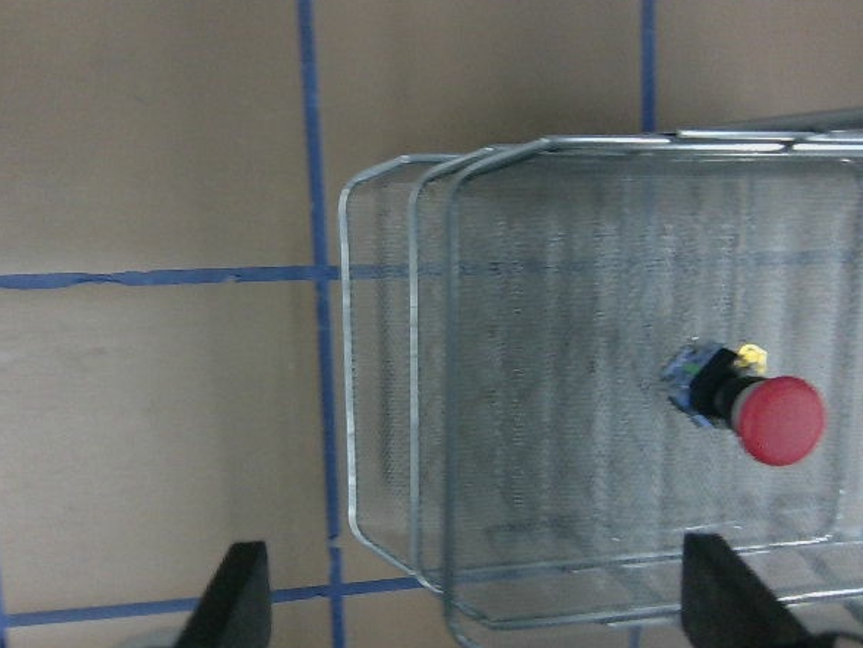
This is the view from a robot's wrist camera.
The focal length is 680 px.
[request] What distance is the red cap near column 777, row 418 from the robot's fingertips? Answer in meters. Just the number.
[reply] 0.186
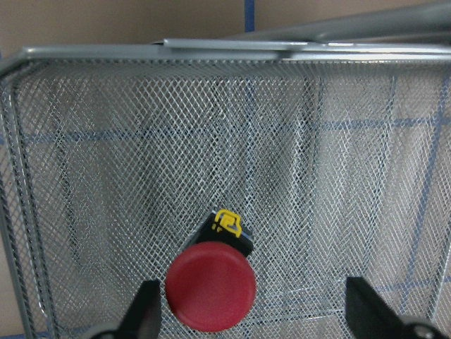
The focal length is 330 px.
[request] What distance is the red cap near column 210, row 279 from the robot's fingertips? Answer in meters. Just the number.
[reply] 0.028
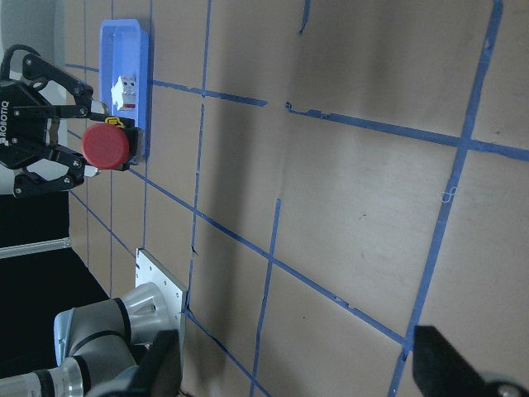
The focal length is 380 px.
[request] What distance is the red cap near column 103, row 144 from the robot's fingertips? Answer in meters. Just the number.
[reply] 0.284
